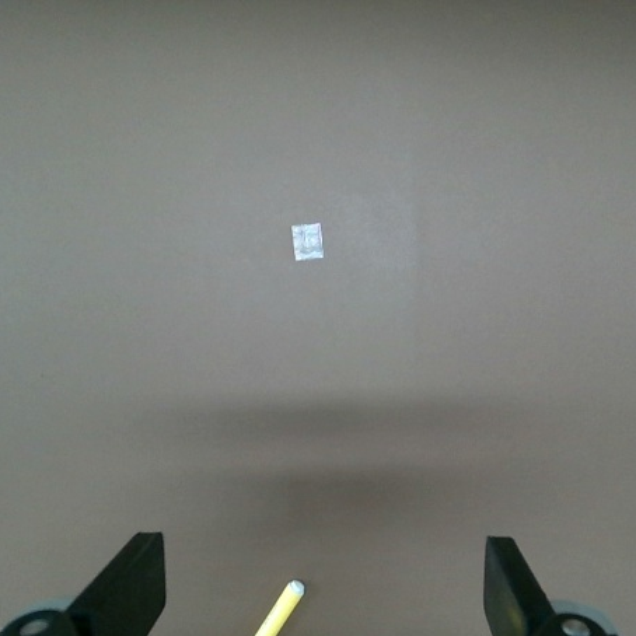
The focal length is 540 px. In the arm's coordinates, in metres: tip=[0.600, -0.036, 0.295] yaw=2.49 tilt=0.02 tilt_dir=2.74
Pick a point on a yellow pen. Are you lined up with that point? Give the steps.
Yellow pen: at (294, 589)
Going straight down, the gripper lands at: (341, 386)
Gap right in the picture ≈ -0.044 m
Gap up in the picture ≈ -0.175 m
Picture right, in the arm's axes = (cos(yaw), sin(yaw)) = (cos(2.49), sin(2.49)) = (-0.795, 0.606)
Picture up, in the arm's axes = (-sin(yaw), cos(yaw)) = (-0.606, -0.795)
Move = gap right × picture right + gap up × picture up = -0.044 × (-0.795, 0.606) + (-0.175) × (-0.606, -0.795) = (0.141, 0.112) m
Target = tip + move = (0.600, -0.036) + (0.141, 0.112) = (0.741, 0.076) m
Distance to move = √(0.141² + 0.112²) = 0.180 m
Lined up (within 0.02 m)? 0.180 ≥ 0.02, so no
